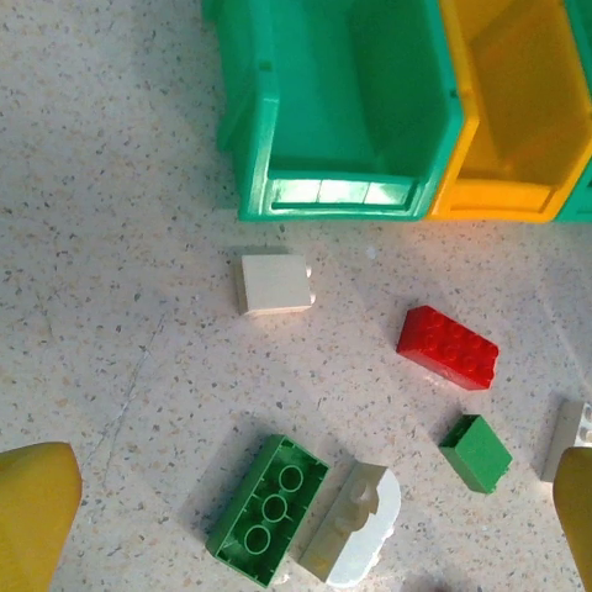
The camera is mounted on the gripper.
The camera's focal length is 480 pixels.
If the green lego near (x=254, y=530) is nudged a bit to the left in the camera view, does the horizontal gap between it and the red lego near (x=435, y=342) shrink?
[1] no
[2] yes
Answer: 1
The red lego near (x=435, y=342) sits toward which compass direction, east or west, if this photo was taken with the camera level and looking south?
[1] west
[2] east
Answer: 1
